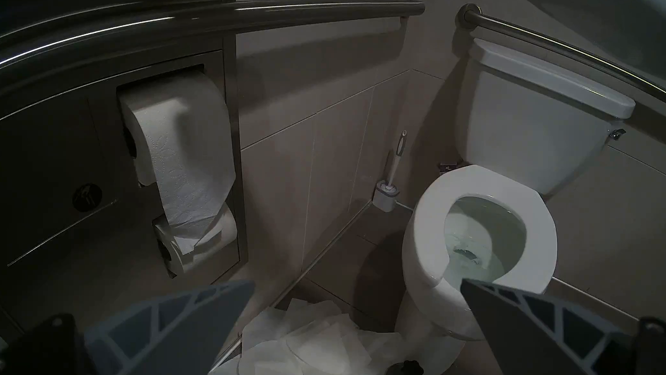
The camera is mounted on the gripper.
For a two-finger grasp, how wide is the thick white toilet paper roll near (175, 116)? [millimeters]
126 millimeters
